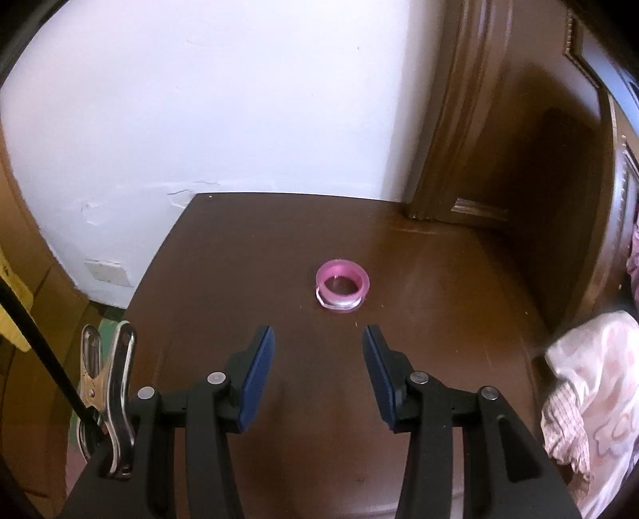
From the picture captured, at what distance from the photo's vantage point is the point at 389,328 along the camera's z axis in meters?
0.19

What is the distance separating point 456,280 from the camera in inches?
8.89

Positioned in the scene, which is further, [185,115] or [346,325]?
[185,115]

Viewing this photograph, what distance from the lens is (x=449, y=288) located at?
0.22m

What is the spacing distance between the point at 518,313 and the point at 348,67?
0.32 metres

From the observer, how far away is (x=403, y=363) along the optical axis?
0.09 m

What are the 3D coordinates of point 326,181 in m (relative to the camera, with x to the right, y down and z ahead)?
(0.007, -0.109, 0.298)

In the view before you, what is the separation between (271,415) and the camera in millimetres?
139

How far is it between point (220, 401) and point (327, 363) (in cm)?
11.0

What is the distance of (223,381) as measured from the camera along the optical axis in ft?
0.24

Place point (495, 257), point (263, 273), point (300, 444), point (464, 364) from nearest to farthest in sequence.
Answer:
point (300, 444) < point (464, 364) < point (263, 273) < point (495, 257)

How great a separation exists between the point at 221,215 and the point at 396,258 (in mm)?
207

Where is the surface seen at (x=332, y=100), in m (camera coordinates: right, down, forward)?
(0.012, -0.181, 0.222)

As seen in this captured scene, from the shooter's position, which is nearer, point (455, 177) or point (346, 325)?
point (346, 325)

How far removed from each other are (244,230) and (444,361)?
234 millimetres

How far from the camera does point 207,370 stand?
6.09 inches

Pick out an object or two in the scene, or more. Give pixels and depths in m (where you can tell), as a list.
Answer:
- dark wooden table [439, 279]: 0.226 m
- small pink tape roll [343, 287]: 0.211 m
- white wall [239, 100]: 0.217 m
- metal clip [106, 391]

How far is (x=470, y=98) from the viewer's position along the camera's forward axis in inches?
6.65
